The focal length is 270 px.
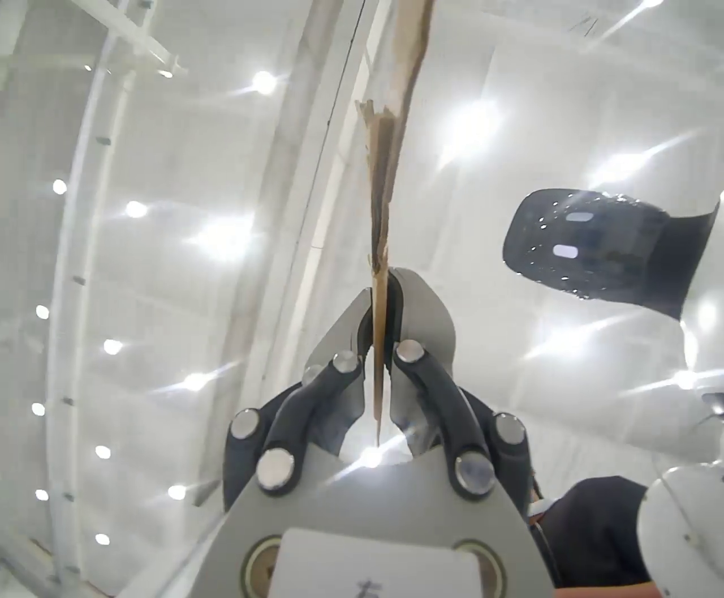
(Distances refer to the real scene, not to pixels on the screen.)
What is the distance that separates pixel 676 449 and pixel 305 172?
6.028 m

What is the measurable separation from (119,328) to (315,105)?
425.3 cm

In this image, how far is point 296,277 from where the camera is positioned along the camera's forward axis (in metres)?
4.054

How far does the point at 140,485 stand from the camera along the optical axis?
149.43 inches

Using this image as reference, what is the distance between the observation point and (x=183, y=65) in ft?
10.974

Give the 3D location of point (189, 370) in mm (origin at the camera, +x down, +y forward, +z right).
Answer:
(1313, 3866, -2849)

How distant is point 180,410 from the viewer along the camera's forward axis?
382.4cm

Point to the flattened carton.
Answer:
(389,170)

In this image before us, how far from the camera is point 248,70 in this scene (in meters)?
3.630

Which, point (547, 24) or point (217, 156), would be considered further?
point (217, 156)

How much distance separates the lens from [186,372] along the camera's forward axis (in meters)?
3.860

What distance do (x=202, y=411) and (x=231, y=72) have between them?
4.900 meters

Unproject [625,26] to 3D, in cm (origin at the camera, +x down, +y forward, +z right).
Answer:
(-284.9, 274.6, 272.1)

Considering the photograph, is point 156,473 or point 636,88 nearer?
point 636,88

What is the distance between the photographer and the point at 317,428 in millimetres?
72

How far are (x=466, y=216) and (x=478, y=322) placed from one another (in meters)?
1.430

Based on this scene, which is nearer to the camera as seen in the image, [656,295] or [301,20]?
[656,295]

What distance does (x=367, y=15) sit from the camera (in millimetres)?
3434
